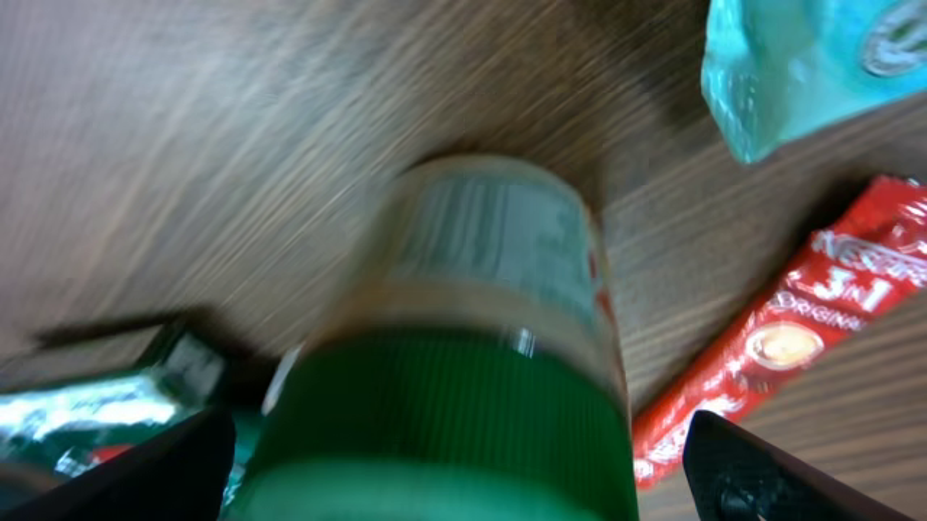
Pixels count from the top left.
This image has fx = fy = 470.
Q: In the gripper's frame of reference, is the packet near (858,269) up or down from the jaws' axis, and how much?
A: 2.0 centimeters up
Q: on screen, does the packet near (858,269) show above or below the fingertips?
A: above
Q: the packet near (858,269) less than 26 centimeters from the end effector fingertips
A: yes
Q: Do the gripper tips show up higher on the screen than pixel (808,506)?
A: yes
